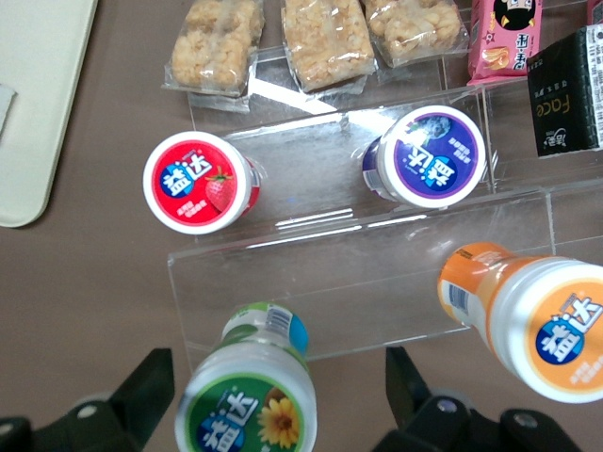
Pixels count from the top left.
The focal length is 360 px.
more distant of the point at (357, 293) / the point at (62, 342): the point at (62, 342)
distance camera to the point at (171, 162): 7.4 in
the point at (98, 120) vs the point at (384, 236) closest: the point at (384, 236)
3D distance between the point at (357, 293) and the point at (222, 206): 3.7 in
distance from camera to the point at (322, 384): 14.8 in
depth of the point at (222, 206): 7.5 in
